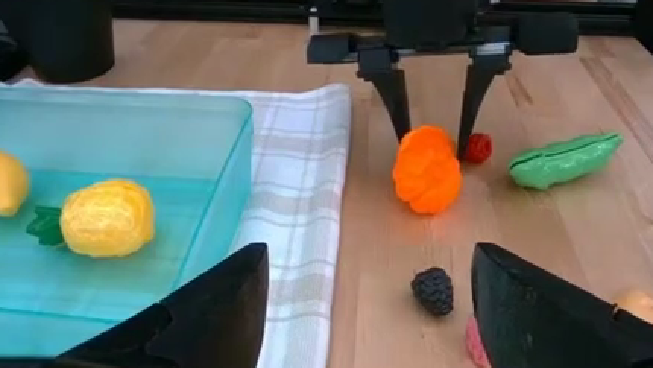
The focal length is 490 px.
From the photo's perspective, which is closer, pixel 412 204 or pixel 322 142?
pixel 412 204

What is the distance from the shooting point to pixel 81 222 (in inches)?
11.10

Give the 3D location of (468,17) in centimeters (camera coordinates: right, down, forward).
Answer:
(8.9, -10.4, 30.7)

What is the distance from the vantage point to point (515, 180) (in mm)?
365

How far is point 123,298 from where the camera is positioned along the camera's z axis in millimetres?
285

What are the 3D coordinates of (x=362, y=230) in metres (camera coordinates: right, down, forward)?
(0.024, 0.032, 0.337)

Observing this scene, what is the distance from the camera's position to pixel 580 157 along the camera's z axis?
36.2 cm

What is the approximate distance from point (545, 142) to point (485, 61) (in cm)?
12.8

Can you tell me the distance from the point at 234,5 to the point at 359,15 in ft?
0.554

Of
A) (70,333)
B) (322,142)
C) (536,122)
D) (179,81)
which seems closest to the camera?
(70,333)

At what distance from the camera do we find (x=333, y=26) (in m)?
0.626

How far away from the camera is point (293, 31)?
24.43 inches

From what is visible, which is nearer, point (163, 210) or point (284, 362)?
point (284, 362)

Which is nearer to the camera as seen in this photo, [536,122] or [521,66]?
[536,122]

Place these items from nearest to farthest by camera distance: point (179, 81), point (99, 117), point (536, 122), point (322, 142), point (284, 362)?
point (284, 362)
point (99, 117)
point (322, 142)
point (536, 122)
point (179, 81)

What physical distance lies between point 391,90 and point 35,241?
26.4 cm

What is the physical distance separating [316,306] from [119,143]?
20.2 cm

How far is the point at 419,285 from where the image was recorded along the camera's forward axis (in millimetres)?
277

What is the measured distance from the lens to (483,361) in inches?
9.95

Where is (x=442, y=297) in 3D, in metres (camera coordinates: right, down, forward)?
(0.064, 0.063, 0.272)

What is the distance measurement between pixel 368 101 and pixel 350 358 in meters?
0.280

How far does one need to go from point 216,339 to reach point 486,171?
350 mm

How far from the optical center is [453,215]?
1.148ft
